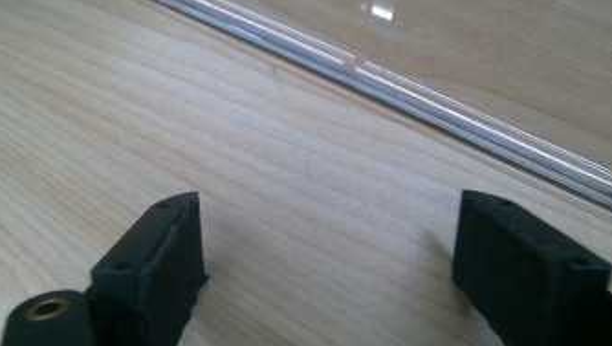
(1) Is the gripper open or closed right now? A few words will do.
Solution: It is open.
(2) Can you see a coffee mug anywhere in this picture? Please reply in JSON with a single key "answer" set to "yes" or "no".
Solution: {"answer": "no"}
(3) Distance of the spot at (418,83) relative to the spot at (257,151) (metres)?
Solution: 0.058 m
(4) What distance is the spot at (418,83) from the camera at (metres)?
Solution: 0.134 m
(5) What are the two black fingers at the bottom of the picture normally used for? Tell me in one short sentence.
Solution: They are used for gripping and holding objects.
